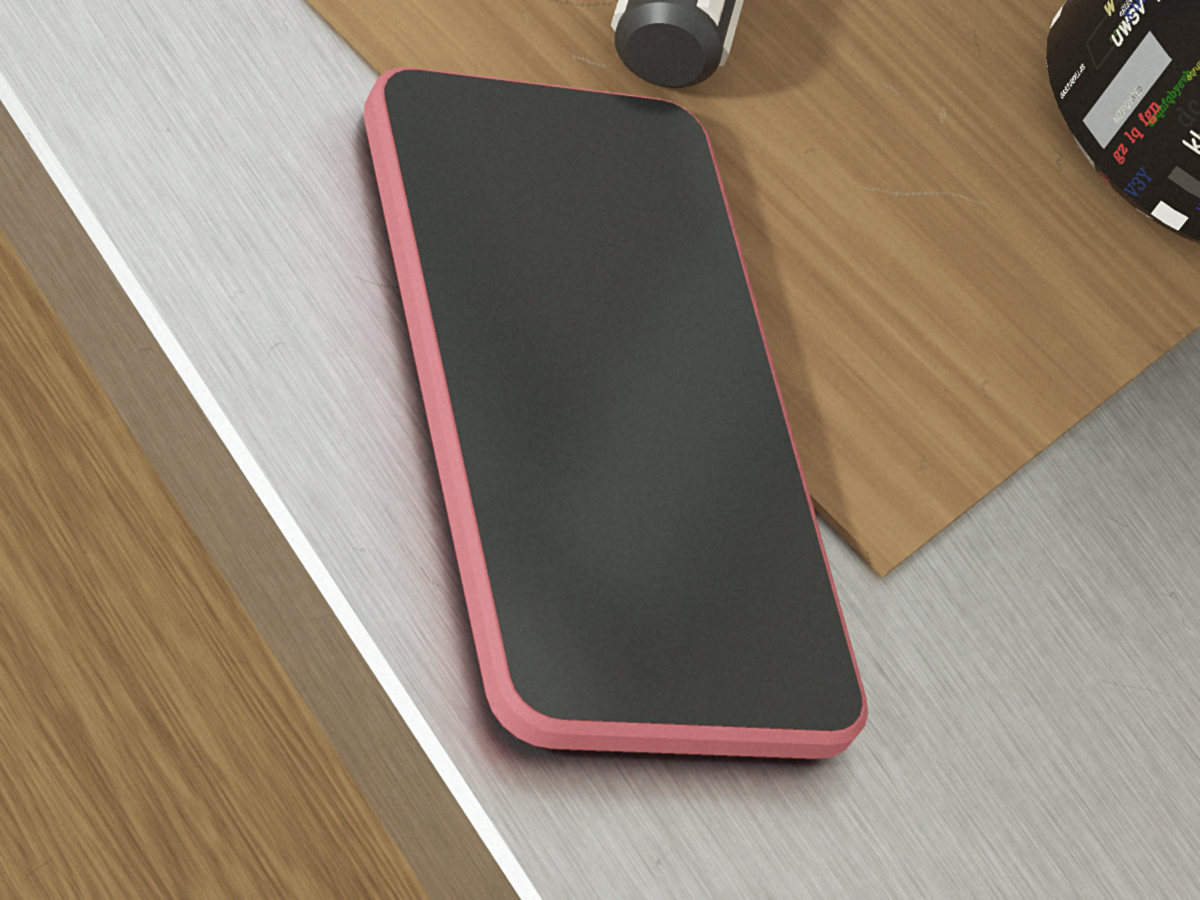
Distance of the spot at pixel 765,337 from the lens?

72.6 centimeters, roughly.

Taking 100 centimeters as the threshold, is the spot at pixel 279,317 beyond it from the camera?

No.

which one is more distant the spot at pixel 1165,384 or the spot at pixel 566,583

the spot at pixel 1165,384

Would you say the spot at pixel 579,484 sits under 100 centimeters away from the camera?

Yes.

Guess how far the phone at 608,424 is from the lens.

Approximately 69.3 centimeters.

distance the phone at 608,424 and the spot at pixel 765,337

Around 4.9 centimeters, point to point.

